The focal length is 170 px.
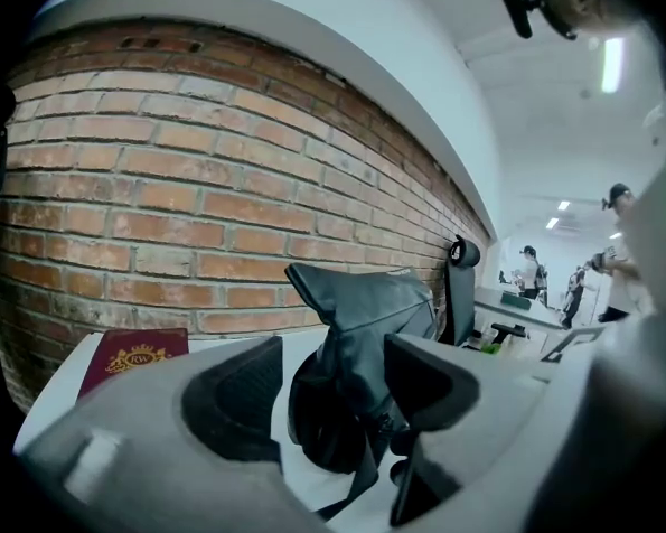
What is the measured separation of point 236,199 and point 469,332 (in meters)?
1.262

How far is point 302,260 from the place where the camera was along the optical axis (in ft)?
1.278

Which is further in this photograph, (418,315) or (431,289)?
(431,289)

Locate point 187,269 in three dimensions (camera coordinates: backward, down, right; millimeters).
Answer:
(-259, 8, -270)

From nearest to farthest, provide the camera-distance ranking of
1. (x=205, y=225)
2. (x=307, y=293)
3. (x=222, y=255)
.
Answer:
1. (x=307, y=293)
2. (x=205, y=225)
3. (x=222, y=255)

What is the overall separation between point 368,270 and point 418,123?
516 millimetres

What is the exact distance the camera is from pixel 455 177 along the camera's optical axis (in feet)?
2.208

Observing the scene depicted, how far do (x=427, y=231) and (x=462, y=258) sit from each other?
25.8 cm

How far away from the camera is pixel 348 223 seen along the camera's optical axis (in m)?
0.442

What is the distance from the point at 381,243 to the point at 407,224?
16.7 cm

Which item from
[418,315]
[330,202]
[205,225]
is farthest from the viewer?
[330,202]

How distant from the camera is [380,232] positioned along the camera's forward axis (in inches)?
20.31

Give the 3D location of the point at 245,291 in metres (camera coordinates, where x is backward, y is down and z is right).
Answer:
(-0.331, 0.054, -0.182)

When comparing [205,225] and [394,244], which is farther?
[394,244]

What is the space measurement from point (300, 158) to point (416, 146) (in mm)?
527

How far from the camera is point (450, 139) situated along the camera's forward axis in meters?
0.444

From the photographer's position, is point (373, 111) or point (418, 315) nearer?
point (418, 315)

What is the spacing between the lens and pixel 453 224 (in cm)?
88.3

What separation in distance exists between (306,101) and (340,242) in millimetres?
370

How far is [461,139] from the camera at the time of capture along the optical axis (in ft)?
1.687

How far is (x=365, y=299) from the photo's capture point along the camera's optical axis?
0.134 metres

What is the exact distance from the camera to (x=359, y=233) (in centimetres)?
47.0

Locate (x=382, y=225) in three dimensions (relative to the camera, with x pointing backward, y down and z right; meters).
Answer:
(-0.517, -0.131, 0.158)
